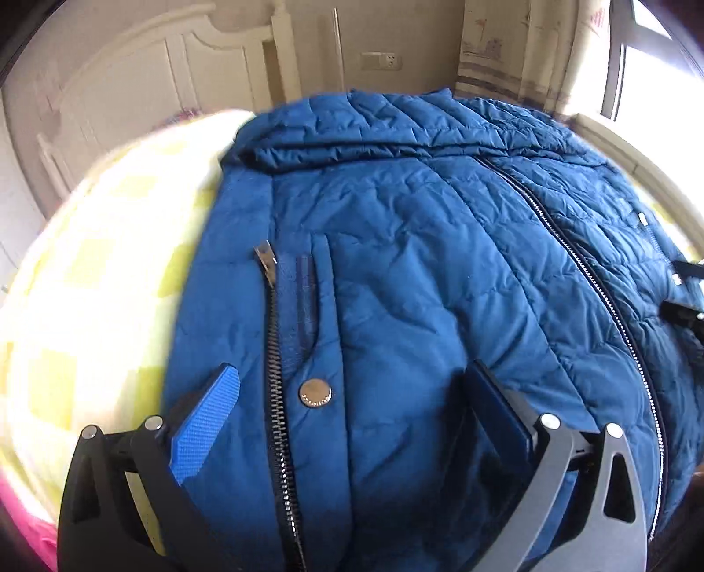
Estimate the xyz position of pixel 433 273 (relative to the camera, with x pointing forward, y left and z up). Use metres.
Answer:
(0.129, -0.040, 0.008)

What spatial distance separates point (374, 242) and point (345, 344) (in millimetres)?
61

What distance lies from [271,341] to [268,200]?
117 mm

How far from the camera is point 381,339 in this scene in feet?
0.370

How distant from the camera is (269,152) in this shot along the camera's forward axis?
8.56 inches

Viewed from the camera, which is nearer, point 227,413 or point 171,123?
point 227,413

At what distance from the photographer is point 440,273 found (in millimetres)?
128

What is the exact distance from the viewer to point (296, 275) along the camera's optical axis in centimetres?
14.3

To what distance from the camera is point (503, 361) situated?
95mm

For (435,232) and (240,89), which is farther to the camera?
(240,89)

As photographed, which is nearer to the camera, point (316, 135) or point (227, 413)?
point (227, 413)

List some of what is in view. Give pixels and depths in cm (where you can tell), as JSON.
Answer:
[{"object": "snap button", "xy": [315, 395], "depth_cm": 10.1}, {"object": "bed", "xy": [101, 282]}, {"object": "main zipper", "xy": [585, 264]}, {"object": "pocket zipper", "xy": [275, 352], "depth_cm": 11.5}]

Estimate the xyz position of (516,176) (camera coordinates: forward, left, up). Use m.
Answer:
(0.195, -0.148, 0.101)

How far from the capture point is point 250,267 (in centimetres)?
14.9

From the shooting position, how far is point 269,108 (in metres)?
0.875

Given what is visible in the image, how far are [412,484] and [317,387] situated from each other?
0.053 m

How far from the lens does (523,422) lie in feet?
0.206

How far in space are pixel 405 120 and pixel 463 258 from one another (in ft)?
0.575
